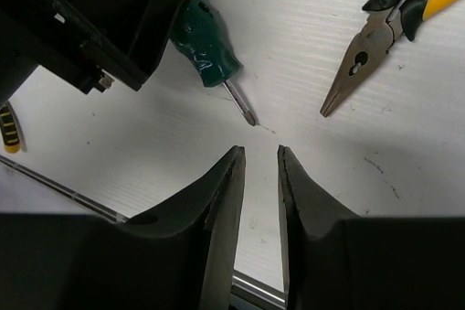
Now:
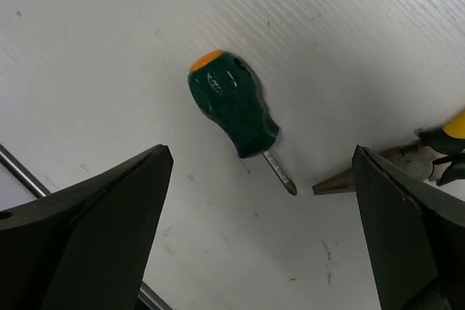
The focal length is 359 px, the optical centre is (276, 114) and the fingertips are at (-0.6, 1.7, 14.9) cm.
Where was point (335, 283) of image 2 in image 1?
[403, 194]
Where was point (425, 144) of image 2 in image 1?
[369, 12]
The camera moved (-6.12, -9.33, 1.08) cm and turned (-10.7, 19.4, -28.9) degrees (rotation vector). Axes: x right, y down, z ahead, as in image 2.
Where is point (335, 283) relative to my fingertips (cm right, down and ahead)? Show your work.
Same point in image 1: (403, 194)
Lens distortion: small
With the camera's turn undone = (403, 194) rotated by (10.7, -19.4, 28.9) degrees = (245, 144)
Shift in y = 144 - 283 = -139 px
Pixels from centre = 144 - 114 = 30 px
Depth = (focal length · move down - pixels from centre · move ahead) / shift = (359 · (-9.33) - 30 · 1.08) / (-139) = (-3349.47 - 32.4) / (-139) = -3381.87 / (-139) = 24.3 cm
Right of the camera = (x - centre x) · depth / focal length = (335 - 276) · 24.3 / 359 = 4.0 cm
Down from the camera = (y - centre y) · depth / focal length = (283 - 114) · 24.3 / 359 = 11.4 cm
Offset = (right, down, depth) - fingertips = (4.0, 11.4, 24.3) - (-0.6, 1.7, 14.9) = (4.6, 9.7, 9.4) cm
Between the fingers? no
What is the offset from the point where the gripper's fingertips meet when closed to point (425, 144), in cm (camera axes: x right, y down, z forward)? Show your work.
Same point in image 1: (369, 12)
Lens distortion: small
With the camera's turn undone = (369, 12) rotated by (10.7, -19.4, 28.9) degrees = (307, -26)
Shift in y = -26 - 144 = -170 px
Pixels from centre = -26 - 114 = -140 px
Depth = (focal length · move down - pixels from centre · move ahead) / shift = (359 · (-9.33) - (-140) · 1.08) / (-170) = (-3349.47 - (-151.2)) / (-170) = -3198.27 / (-170) = 18.8 cm
Right of the camera = (x - centre x) · depth / focal length = (425 - 276) · 18.8 / 359 = 7.8 cm
Down from the camera = (y - centre y) · depth / focal length = (144 - 114) · 18.8 / 359 = 1.6 cm
Offset = (right, down, depth) - fingertips = (7.8, 1.6, 18.8) - (-0.6, 1.7, 14.9) = (8.4, -0.1, 3.9) cm
Between the fingers? no
